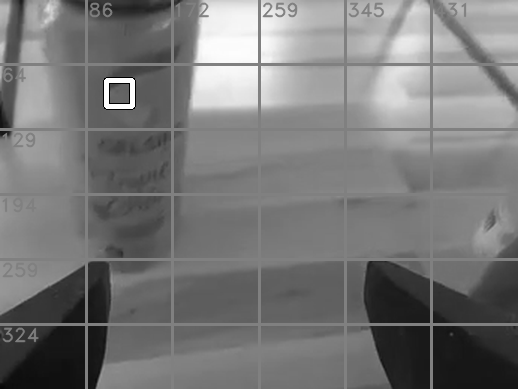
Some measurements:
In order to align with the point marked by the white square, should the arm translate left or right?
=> left
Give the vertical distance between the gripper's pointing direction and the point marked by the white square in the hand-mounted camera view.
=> Jog 3.3 centimeters up.
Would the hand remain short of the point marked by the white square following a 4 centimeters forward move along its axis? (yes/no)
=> yes
